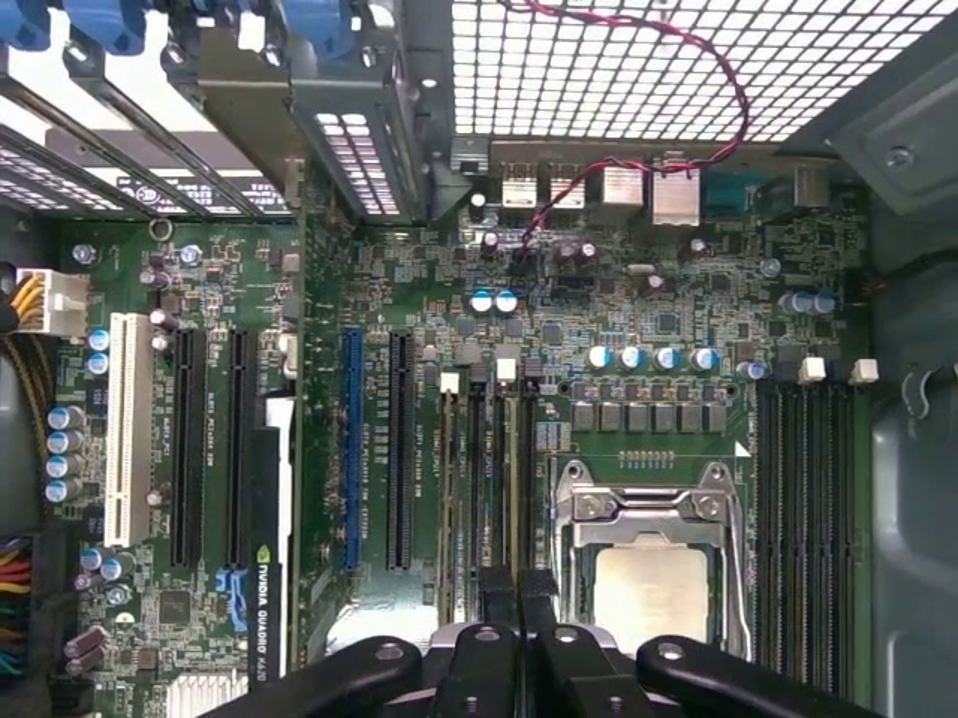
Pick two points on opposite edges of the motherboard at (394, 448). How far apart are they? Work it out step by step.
Actual size ≈ 30.7 cm
Edges: (82, 458), (863, 434)
Size in pixels = √((863 − 82)² + (458 − 434)²) = 781 px
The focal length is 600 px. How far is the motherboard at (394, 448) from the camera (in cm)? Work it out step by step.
Distance from the camera = focal length × actual size ÷ size in pixels = 600 × 30.7 ÷ 781 = 23.6 cm
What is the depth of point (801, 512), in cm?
22.9
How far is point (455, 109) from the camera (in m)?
0.178
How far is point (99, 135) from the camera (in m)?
0.155
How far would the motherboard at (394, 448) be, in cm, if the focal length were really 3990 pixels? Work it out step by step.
Distance from the camera = focal length × actual size ÷ size in pixels = 3990 × 30.7 ÷ 781 = 156.8 cm
